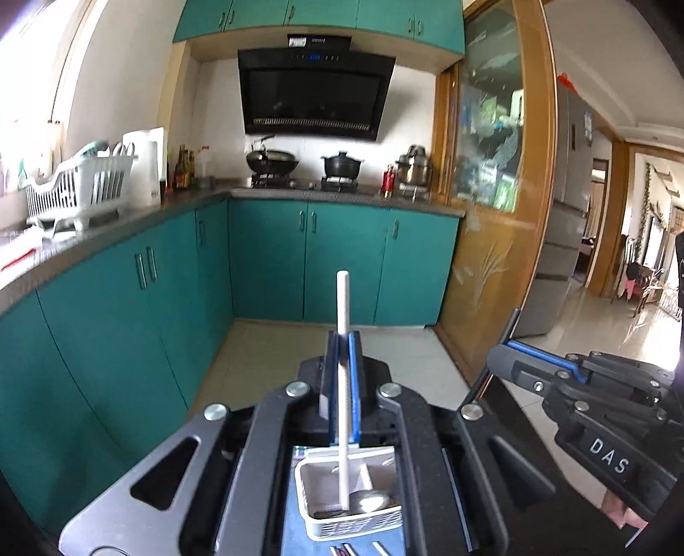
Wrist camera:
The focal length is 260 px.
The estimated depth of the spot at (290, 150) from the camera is 160 cm.
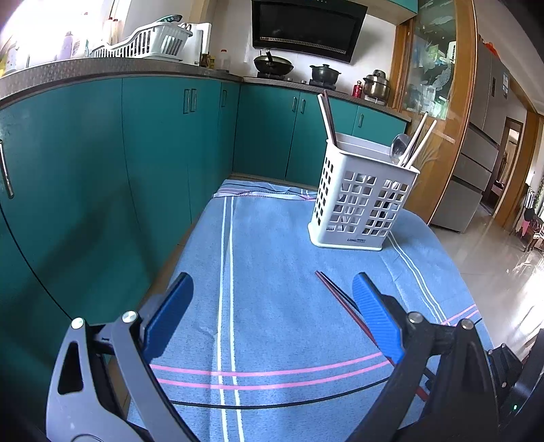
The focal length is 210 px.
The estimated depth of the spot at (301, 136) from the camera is 140 cm.
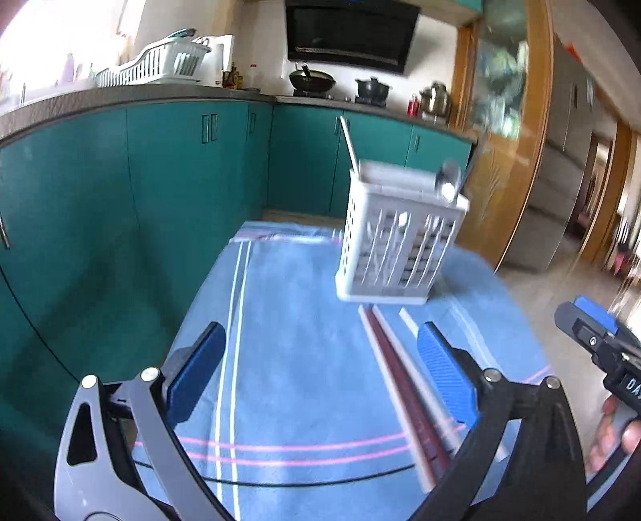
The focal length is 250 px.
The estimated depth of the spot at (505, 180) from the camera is 94 cm.
